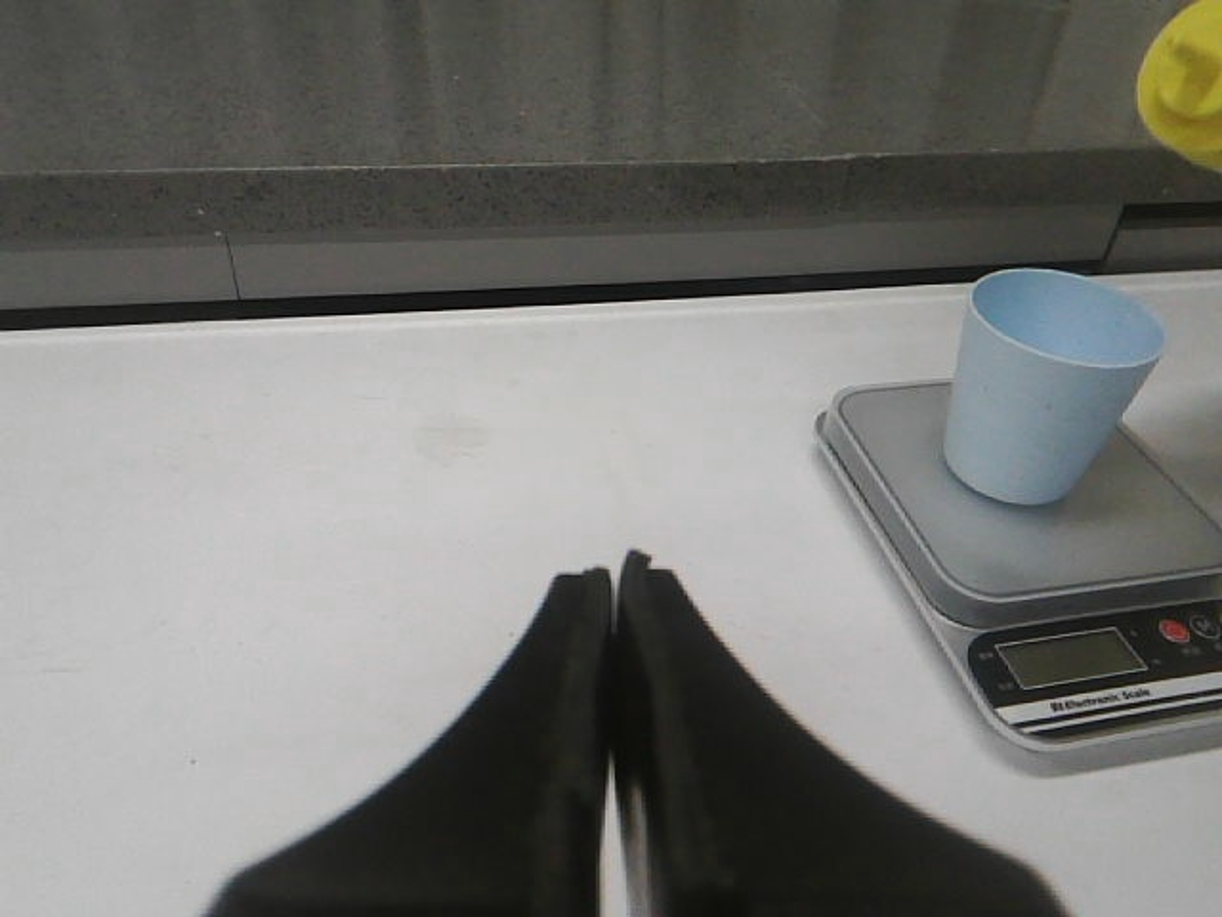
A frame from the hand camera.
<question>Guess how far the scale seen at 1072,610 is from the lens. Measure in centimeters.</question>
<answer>38.2 centimeters.</answer>
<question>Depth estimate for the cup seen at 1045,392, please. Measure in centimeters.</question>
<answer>36.8 centimeters.</answer>
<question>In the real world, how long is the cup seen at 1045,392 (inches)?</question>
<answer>4.0 inches.</answer>
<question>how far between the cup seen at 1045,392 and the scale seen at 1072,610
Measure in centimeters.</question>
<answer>9.0 centimeters.</answer>
